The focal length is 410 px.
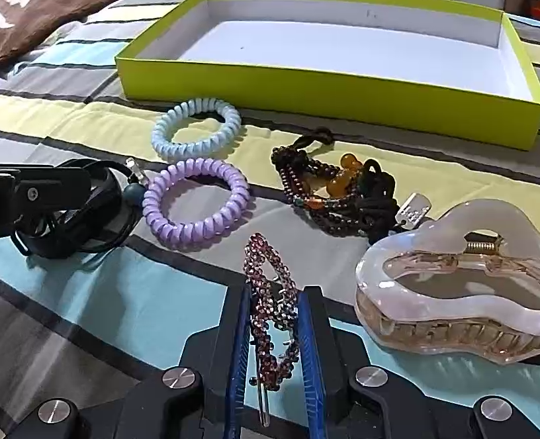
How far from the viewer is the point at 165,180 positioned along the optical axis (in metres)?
0.201

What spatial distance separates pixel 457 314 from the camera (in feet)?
0.376

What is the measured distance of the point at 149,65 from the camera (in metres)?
0.244

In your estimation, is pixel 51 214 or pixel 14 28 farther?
pixel 14 28

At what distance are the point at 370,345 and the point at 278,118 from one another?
0.147m

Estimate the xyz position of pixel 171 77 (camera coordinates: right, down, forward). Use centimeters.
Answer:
(-6.3, -9.1, 24.6)

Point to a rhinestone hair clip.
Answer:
(269, 276)

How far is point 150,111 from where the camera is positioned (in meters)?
0.260

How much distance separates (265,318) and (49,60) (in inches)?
14.85

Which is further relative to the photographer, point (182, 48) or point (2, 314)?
point (182, 48)

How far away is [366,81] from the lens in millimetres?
206

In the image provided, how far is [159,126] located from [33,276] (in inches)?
4.54

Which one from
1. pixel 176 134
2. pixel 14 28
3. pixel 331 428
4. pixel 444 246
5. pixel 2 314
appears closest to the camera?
pixel 331 428

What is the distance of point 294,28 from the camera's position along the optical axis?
324 mm

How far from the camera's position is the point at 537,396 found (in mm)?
119

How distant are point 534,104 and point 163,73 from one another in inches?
8.81

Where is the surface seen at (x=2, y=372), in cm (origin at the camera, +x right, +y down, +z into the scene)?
(-11.7, 6.9, 14.2)

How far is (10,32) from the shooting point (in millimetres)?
583
